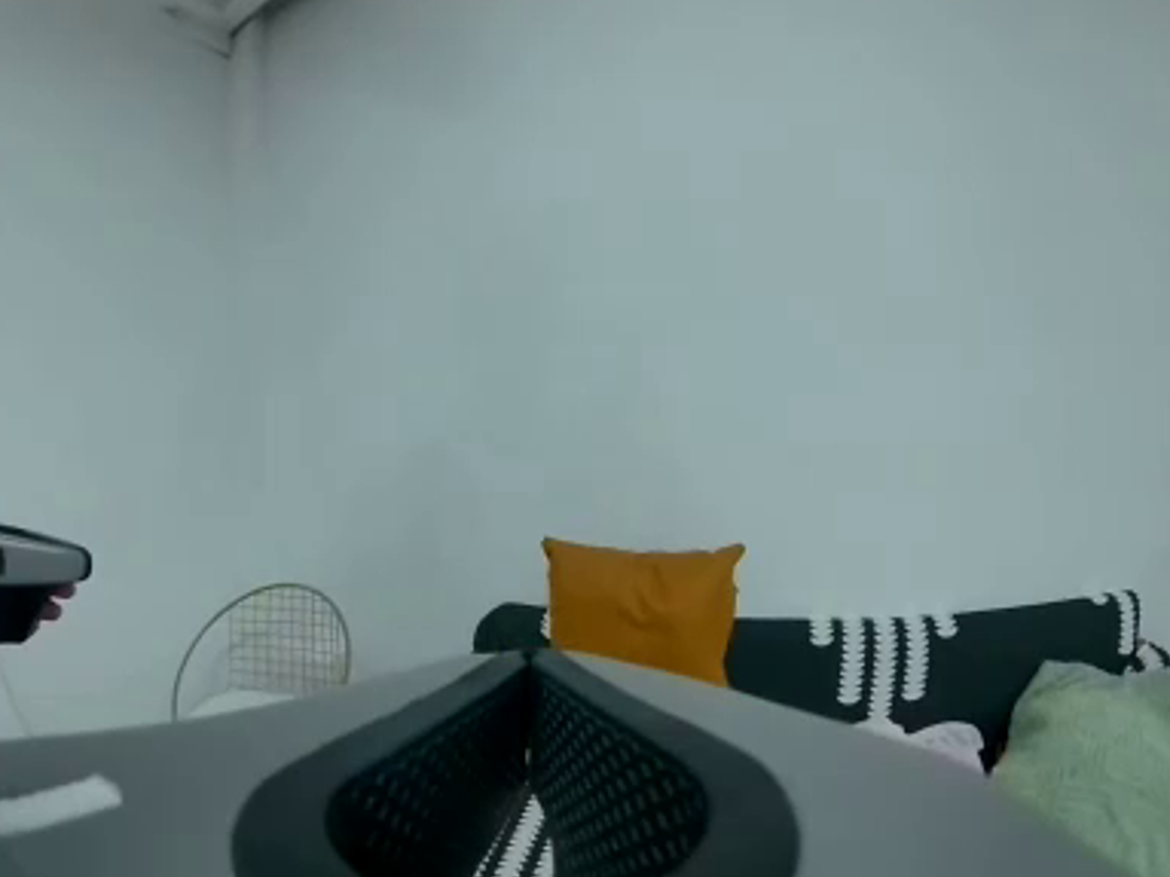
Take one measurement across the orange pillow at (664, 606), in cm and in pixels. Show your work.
Real span: about 42.0 cm
Edges: (547, 590), (735, 616)
Apparent span = sqrt((735 - 547)^2 + (616 - 590)^2) = 190 px
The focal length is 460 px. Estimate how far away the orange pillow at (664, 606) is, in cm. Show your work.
Depth = focal length * real span / apparent span = 460 * 42.0 / 190 = 101.7 cm
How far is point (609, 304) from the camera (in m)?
1.142
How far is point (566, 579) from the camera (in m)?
1.022
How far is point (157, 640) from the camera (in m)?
1.186
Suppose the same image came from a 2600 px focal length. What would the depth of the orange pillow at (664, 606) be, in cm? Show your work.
Depth = focal length * real span / apparent span = 2600 * 42.0 / 190 = 574.7 cm
